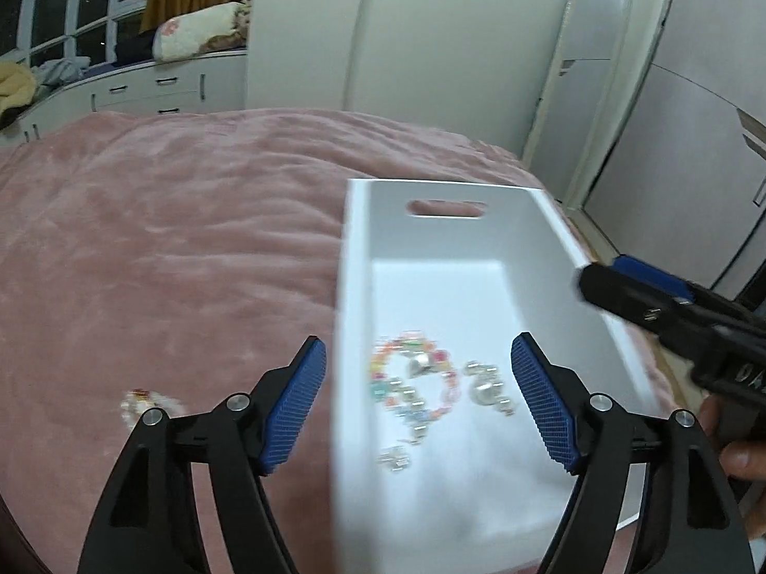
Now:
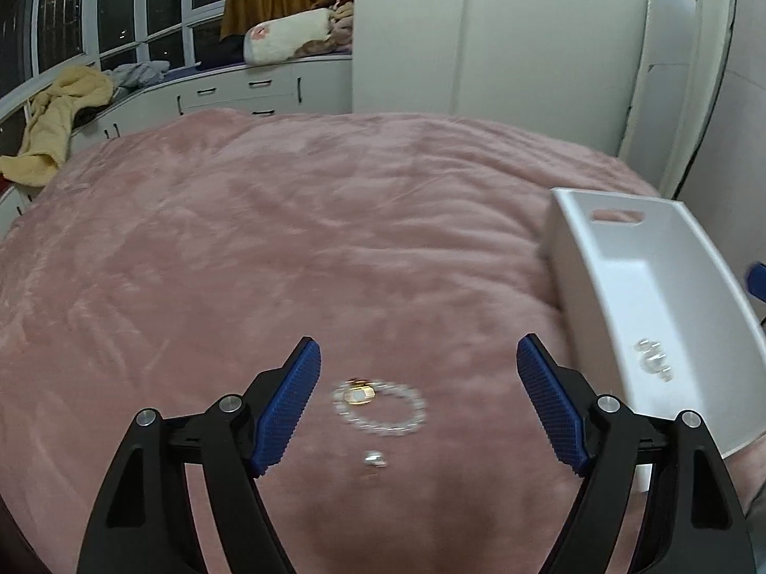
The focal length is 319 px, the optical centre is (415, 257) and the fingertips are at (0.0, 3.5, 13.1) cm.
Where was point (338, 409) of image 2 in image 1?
[124, 418]
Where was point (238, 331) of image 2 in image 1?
[62, 340]
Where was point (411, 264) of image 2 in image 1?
[208, 271]
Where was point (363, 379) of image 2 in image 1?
[145, 390]
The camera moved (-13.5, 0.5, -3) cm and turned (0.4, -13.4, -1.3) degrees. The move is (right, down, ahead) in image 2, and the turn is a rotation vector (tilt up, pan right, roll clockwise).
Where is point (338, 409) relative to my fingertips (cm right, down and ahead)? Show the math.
Match in image 1: (124, 418)
Lens distortion: too large to triangulate
Depth ≈ 22.5 cm
Right of the camera ≈ -6.0 cm
Down from the camera ≈ 11.9 cm
Offset = (right, down, depth) - fingertips = (-6.0, 11.9, 22.5) - (0.0, 3.5, 13.1) = (-6.0, 8.4, 9.4) cm
Between the fingers? no
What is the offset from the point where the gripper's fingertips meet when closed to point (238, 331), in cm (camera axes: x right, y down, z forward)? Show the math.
Match in image 1: (62, 340)
Lens distortion: too large to triangulate
Depth ≈ 25.7 cm
Right of the camera ≈ -16.3 cm
Down from the camera ≈ 6.8 cm
Offset = (right, down, depth) - fingertips = (-16.3, 6.8, 25.7) - (0.0, 3.5, 13.1) = (-16.3, 3.3, 12.6) cm
Between the fingers? no
